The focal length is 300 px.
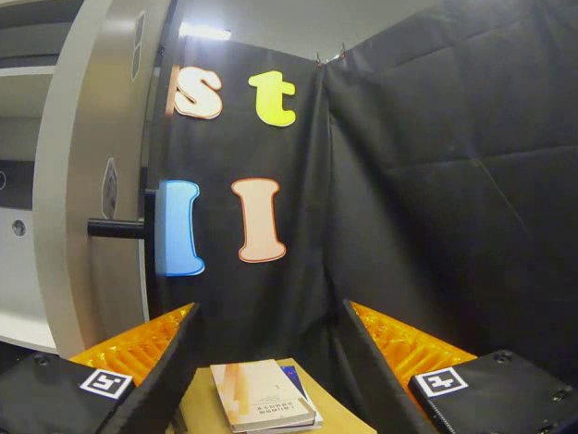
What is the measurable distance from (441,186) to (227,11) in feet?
4.010

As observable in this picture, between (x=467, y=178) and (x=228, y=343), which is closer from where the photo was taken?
(x=467, y=178)

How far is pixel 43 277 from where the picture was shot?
0.294ft

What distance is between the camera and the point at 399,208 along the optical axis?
858 millimetres

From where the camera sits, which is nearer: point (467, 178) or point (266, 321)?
point (467, 178)

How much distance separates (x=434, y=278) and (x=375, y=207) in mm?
329

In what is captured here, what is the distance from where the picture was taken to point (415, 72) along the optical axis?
0.775 metres

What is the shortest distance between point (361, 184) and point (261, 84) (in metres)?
0.589

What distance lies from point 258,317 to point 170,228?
476 millimetres

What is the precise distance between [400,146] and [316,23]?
0.885 meters

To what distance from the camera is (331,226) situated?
1.080 meters

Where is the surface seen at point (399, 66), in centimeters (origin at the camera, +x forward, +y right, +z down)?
(82.8, 39.1, -56.7)

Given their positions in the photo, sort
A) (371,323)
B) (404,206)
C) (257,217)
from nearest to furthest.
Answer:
(371,323)
(404,206)
(257,217)

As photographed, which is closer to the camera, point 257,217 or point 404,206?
point 404,206

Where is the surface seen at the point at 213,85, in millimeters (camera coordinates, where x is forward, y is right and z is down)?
(933, -271, -533)

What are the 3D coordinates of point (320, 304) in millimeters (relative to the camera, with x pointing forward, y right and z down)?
(1057, 121, 376)

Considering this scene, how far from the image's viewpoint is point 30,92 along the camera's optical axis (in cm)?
32.7

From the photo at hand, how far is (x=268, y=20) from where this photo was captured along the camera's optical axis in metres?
1.082

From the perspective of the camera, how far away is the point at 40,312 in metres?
0.392

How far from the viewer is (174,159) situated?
0.843 meters

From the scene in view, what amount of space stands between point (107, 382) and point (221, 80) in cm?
110.7

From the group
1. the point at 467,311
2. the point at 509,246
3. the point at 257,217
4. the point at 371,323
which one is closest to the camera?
the point at 371,323

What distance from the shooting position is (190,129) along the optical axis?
2.883ft
